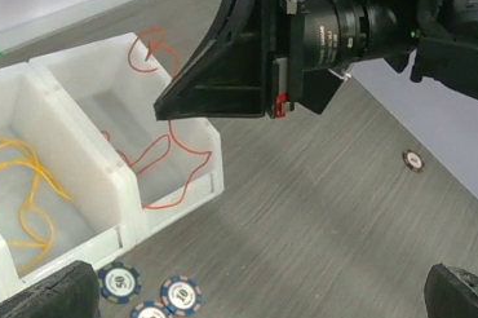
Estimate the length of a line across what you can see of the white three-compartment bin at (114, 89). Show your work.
Actual size ~ 18.6 cm
Edge pixels: (91, 44), (193, 210)
Size in the image = sqrt((193 - 91)**2 + (210 - 44)**2) = 195 px
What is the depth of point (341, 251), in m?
0.672
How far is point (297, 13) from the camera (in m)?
0.370
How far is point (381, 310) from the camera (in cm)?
65.5
